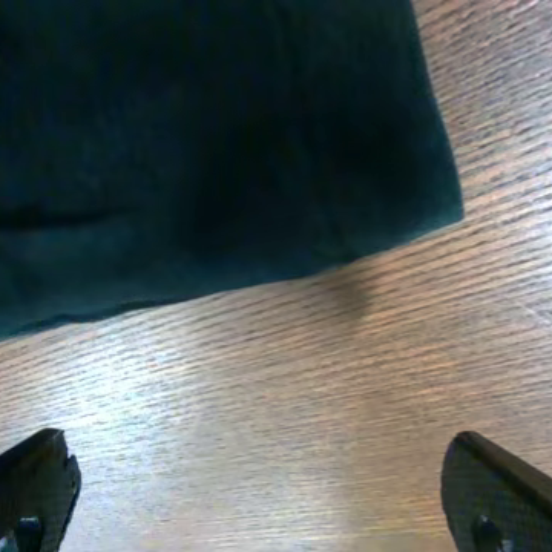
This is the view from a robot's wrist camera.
How far is the black fabric at (59, 161) in front of your fingers, counting only the direction they point?
3.7 centimetres
In order to align with the black fabric at (59, 161), should the arm translate left or right?
left
in the cam frame, jaws up or down toward the black fabric at (59, 161)
up
